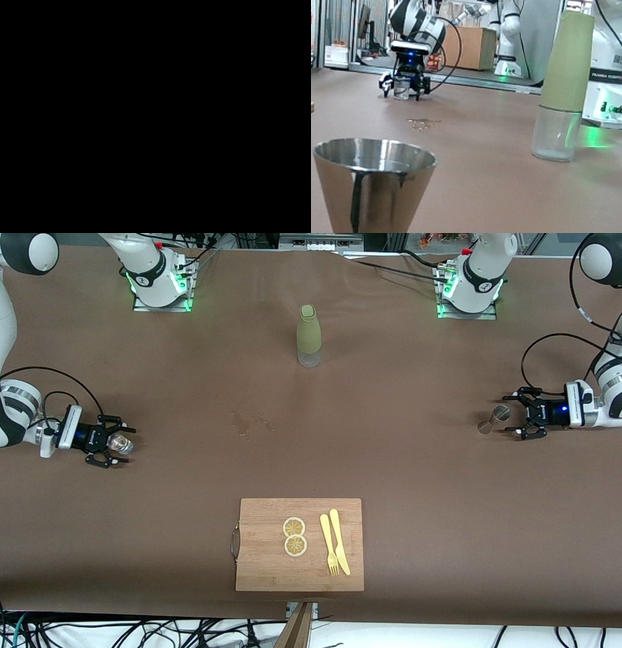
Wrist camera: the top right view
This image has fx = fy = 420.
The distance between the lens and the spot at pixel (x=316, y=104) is 926 millimeters.
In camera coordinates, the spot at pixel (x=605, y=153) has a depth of 814 millimeters.
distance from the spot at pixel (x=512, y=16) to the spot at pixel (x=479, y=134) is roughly 2391 millimeters
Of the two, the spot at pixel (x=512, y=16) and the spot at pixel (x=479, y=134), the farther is the spot at pixel (x=512, y=16).
